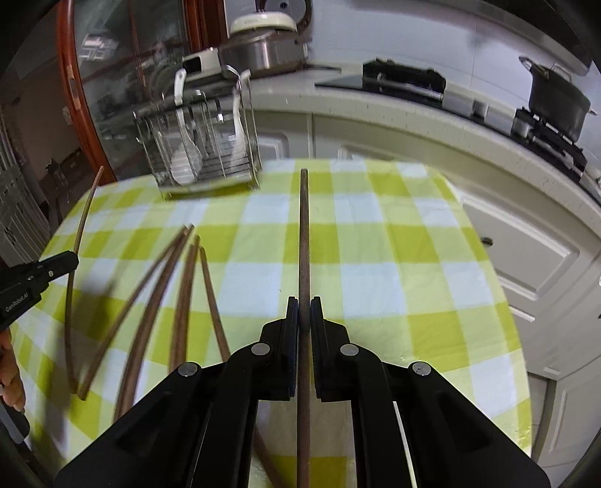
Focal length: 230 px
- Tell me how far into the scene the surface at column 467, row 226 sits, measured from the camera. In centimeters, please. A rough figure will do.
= 25
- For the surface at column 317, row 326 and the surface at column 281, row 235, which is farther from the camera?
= surface at column 281, row 235
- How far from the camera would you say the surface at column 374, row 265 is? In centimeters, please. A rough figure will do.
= 22
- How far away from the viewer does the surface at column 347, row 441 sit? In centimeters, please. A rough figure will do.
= 12
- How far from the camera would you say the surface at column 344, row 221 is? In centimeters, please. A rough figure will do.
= 26
